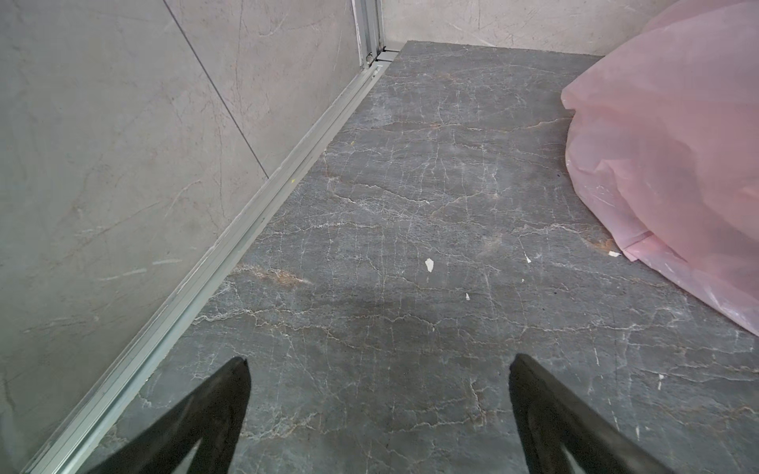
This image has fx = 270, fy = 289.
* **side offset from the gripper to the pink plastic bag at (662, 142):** right: 0.173 metres
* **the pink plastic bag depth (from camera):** 0.159 metres
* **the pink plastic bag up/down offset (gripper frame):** up: 0.058 metres
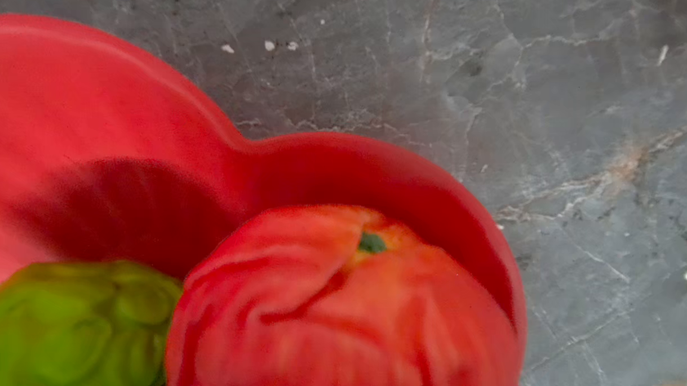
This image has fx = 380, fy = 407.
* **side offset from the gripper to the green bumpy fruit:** left: 0.062 metres
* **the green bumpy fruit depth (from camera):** 0.083 metres
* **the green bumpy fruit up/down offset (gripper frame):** up: 0.013 metres
